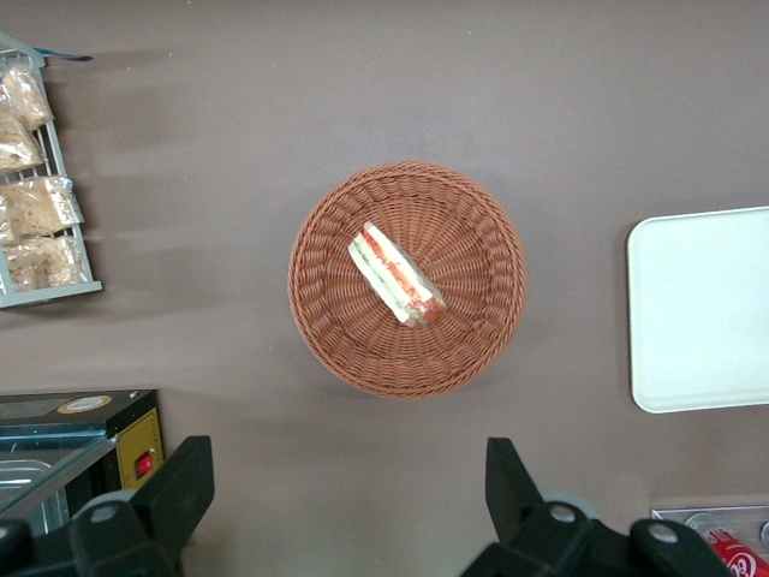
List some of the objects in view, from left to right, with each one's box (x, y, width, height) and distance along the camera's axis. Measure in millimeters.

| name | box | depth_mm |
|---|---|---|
| packaged bread | [0, 176, 83, 62] | 596 |
| packaged bread | [0, 194, 17, 50] | 580 |
| packaged bread | [1, 66, 52, 65] | 578 |
| packaged bread | [5, 236, 83, 56] | 598 |
| brown wicker basket | [288, 161, 238, 237] | 605 |
| packaged bread | [348, 222, 99, 105] | 522 |
| white tray | [627, 207, 142, 205] | 616 |

